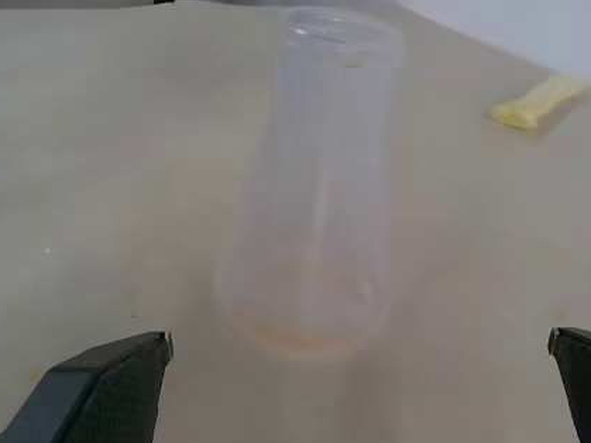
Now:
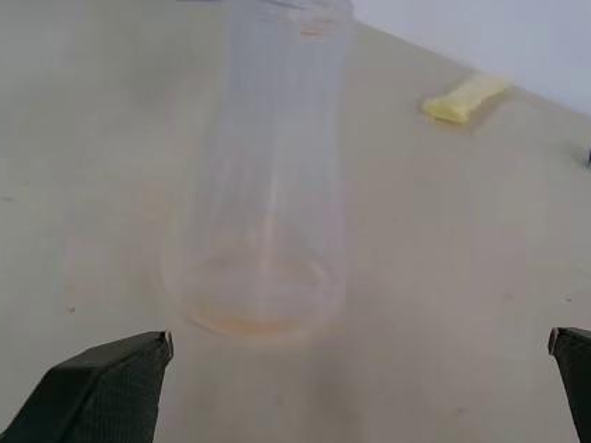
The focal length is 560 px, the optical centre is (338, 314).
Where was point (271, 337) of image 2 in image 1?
[313, 352]
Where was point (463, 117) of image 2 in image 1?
[532, 123]
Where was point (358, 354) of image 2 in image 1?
[396, 372]
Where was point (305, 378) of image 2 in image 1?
[341, 394]
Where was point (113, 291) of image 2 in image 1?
[170, 301]
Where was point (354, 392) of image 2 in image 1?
[388, 410]
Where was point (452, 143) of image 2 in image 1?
[517, 151]
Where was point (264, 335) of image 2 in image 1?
[306, 348]
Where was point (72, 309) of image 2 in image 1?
[132, 318]
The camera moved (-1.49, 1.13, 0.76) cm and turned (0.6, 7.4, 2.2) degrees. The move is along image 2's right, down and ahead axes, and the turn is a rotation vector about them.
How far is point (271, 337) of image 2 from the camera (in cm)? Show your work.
Same point in image 1: (313, 352)
Lens distortion: small
Without the rotation = (313, 352) rotated by (-0.6, -7.4, -2.2) degrees = (241, 361)
Shift in x = 241 - 271 = -30 px
Pixels from centre = 241 - 338 = -97 px
Depth = (focal length * move right - pixels from centre * move ahead) / shift = (560 * (-1.49) - (-97) * 0.76) / (-30) = (-834.4 - (-73.72)) / (-30) = -760.68 / (-30) = 25.4 cm
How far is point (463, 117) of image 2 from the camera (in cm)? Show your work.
Same point in image 1: (532, 123)
Lens distortion: small
Without the rotation = (532, 123) rotated by (-0.6, -7.4, -2.2) degrees = (447, 130)
Shift in x = 447 - 463 = -16 px
Pixels from centre = 447 - 338 = 109 px
Depth = (focal length * move right - pixels from centre * move ahead) / shift = (560 * (-1.49) - 109 * 0.76) / (-16) = (-834.4 - 82.84) / (-16) = -917.24 / (-16) = 57.3 cm
